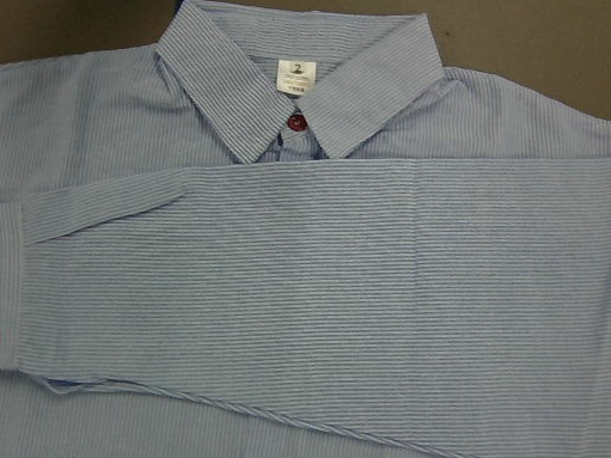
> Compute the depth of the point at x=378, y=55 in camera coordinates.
374 mm
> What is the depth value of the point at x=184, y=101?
365 mm
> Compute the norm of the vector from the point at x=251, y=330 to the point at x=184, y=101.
157 mm
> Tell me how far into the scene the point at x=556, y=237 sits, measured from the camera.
364 mm
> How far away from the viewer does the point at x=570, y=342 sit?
348 mm
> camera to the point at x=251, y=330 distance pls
339 mm
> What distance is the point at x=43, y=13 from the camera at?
379 mm
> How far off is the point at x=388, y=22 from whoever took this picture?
388 mm
